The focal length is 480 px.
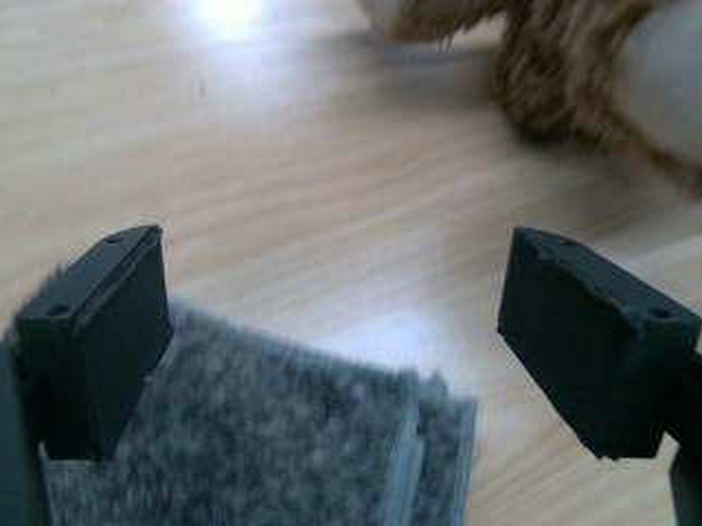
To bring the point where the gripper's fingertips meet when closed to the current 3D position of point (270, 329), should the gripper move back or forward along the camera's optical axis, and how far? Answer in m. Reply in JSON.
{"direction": "forward", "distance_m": 0.072}

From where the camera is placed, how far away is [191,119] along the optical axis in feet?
0.779

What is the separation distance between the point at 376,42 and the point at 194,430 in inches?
9.48

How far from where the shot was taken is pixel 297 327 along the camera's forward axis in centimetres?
18.2

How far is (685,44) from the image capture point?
162mm

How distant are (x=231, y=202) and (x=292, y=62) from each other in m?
0.108

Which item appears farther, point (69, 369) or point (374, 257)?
point (374, 257)

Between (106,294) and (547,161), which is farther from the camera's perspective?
(547,161)

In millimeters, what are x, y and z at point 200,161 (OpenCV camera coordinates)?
(-72, -49, 223)

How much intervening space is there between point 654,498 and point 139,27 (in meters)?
0.335

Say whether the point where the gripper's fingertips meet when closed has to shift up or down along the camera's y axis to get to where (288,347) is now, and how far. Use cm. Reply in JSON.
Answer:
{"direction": "down", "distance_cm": 3.4}

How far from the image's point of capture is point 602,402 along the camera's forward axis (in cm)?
8.2

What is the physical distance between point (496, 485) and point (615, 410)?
94mm

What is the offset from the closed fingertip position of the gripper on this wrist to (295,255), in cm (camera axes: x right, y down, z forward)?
(-1.8, 0.1, 9.2)

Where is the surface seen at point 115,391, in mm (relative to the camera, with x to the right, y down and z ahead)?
(-39, 21, 76)

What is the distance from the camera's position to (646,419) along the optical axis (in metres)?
0.079

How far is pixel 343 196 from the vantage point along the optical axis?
0.720ft

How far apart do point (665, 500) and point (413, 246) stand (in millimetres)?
121

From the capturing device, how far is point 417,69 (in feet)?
0.909

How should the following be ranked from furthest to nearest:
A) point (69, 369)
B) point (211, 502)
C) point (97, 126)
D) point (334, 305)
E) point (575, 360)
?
1. point (97, 126)
2. point (334, 305)
3. point (211, 502)
4. point (575, 360)
5. point (69, 369)

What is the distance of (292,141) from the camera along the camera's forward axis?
23.6 cm

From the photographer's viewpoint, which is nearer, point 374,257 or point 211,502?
point 211,502

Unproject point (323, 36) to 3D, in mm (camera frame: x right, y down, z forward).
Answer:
(-17, -137, 286)

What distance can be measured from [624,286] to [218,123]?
20.4cm

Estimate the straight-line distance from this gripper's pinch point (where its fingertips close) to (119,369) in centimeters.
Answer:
5.0

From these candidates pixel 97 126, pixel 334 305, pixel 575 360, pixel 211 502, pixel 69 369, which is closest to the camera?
pixel 69 369

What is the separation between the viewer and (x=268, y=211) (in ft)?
0.690
